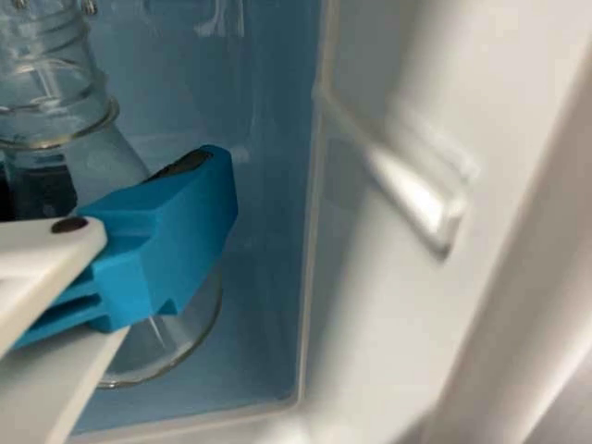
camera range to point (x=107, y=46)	212 mm
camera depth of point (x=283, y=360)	214 mm
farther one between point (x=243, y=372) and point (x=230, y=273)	point (x=230, y=273)
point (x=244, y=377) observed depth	207 mm
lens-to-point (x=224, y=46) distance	222 mm
